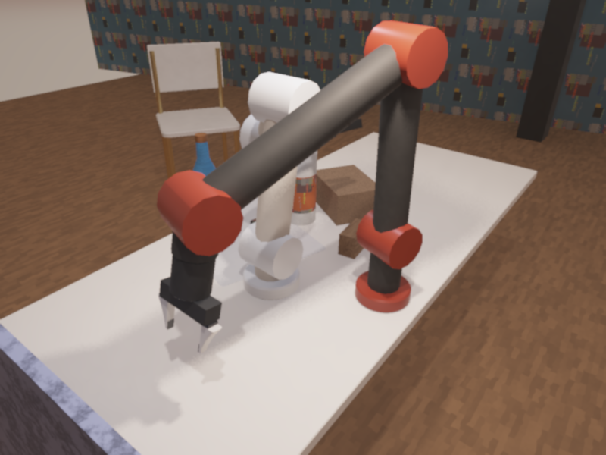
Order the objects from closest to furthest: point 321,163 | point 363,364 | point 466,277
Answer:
point 363,364
point 321,163
point 466,277

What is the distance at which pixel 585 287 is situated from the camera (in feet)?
6.973

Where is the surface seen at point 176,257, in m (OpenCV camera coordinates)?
(-0.196, 0.046, 0.717)

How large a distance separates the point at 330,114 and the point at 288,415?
51.7cm

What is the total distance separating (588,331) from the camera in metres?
1.878

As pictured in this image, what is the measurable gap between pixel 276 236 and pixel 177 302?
0.318 meters

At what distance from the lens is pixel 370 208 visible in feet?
4.577

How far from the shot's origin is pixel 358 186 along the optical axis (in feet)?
4.546

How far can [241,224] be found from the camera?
709mm

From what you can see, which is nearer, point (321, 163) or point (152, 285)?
point (152, 285)

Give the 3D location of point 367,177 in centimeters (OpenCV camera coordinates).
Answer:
(20.1, -15.4, 144.4)

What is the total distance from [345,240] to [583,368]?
3.769 feet

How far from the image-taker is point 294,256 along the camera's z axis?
1070 mm

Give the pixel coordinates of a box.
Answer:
(345, 193)

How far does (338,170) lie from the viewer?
1.493 metres

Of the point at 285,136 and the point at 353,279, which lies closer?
the point at 285,136

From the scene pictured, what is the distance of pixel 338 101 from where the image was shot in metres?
0.744

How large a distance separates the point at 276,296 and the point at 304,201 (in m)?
0.363

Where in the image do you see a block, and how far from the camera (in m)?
(349, 240), 1.210 m
